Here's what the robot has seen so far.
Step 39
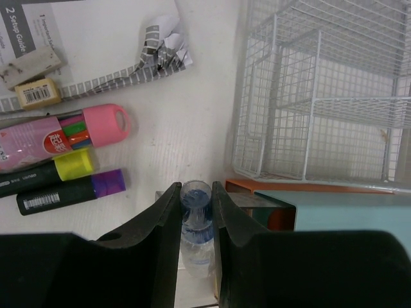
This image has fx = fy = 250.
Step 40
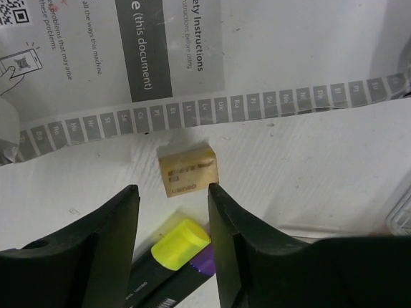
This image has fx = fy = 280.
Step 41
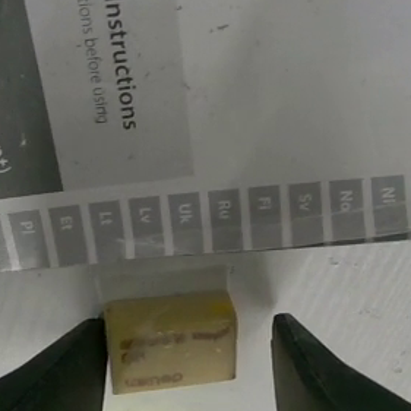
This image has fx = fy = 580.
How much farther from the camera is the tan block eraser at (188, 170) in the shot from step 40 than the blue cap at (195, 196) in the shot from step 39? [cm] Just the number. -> 3.0
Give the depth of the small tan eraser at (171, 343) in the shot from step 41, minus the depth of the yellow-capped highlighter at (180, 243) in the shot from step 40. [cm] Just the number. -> -4.1
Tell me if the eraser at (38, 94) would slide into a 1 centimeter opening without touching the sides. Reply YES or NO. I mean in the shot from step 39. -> NO
